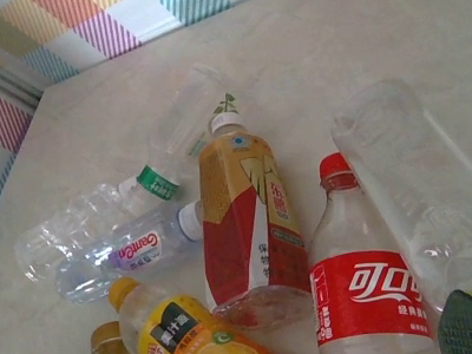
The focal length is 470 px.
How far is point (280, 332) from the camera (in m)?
0.335
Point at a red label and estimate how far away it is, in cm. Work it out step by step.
Pixel: (365, 292)
Opposite edges: (365, 252), (372, 333)
Size in the image = sqrt((372 - 365)^2 + (333 - 252)^2) = 81 px
True size: about 4.3 cm
Depth = focal length * true size / size in the image = 470 * 4.3 / 81 = 25.0 cm
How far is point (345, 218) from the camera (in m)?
0.301
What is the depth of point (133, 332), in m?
0.353
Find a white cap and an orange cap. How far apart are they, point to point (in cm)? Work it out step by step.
White cap: at (189, 215), depth: about 39.5 cm
Orange cap: at (123, 286), depth: about 40.8 cm
Difference in the image plane: about 8.7 cm
Depth difference = 40.8 - 39.5 = 1.3 cm
Straight-line distance = sqrt(difference in the image plane^2 + depth difference^2) = sqrt(8.7^2 + 1.3^2) = 8.8 cm
